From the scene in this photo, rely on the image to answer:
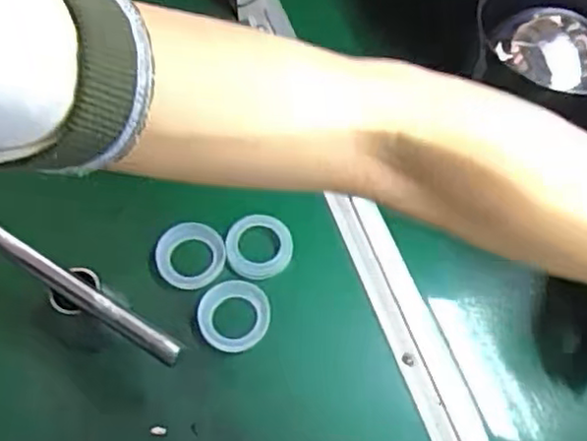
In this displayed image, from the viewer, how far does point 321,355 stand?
55.7 centimetres

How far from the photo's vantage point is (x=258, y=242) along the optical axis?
0.585 m

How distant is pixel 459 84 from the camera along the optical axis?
0.952 feet

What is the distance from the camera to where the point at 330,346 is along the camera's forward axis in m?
0.558

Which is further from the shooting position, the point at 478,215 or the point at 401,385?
the point at 401,385

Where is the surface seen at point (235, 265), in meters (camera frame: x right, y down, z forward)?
(-0.050, 0.039, 0.580)

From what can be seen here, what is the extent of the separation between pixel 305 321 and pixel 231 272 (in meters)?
0.076

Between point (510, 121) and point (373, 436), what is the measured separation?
0.311 metres

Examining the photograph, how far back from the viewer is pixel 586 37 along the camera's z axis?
1.610ft

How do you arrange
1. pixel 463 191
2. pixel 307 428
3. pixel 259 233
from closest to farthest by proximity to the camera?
pixel 463 191
pixel 307 428
pixel 259 233

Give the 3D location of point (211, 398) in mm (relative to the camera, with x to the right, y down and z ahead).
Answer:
(-64, 139, 530)

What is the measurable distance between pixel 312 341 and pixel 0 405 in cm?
25.3

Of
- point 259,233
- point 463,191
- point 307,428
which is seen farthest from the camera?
point 259,233

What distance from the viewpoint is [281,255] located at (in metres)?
0.580

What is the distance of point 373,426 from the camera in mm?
526

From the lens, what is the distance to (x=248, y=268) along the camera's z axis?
577 millimetres

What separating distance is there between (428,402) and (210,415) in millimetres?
172

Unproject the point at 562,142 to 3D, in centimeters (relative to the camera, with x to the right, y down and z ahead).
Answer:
(12.2, -3.5, 29.8)

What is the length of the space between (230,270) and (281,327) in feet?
0.215

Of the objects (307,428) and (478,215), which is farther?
(307,428)

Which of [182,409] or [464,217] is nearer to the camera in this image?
[464,217]

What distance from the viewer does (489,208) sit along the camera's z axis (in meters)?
0.292

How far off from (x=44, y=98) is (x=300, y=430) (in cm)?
38.0
